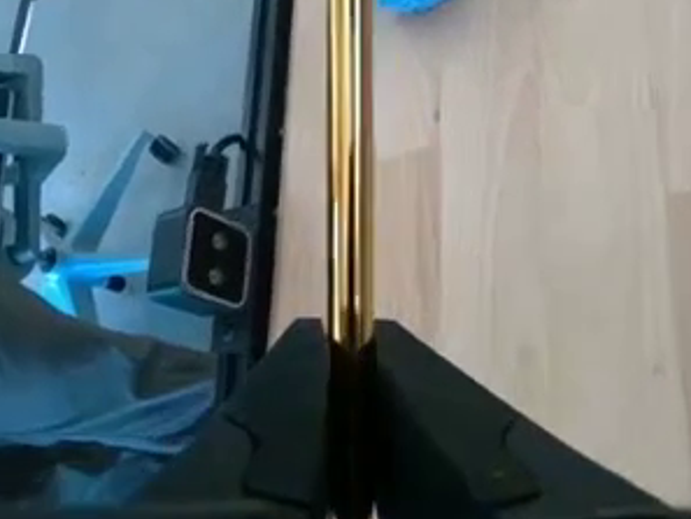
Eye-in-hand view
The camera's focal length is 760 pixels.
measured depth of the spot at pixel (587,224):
31.6 cm
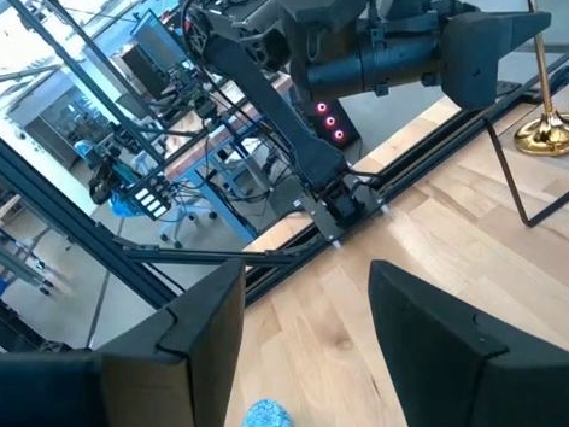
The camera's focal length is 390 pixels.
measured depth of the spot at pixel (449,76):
29.0 cm
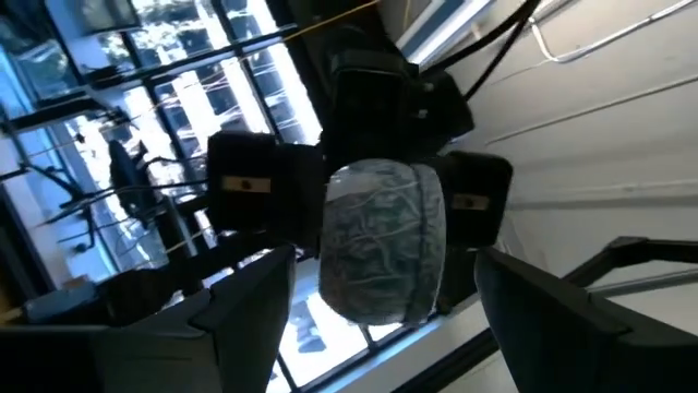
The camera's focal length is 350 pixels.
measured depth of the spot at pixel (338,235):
11.3 cm
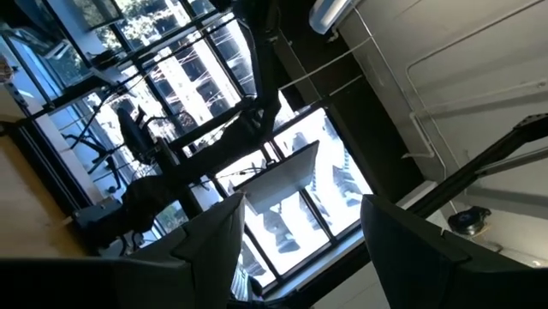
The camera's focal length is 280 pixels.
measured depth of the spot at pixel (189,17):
323.2 cm
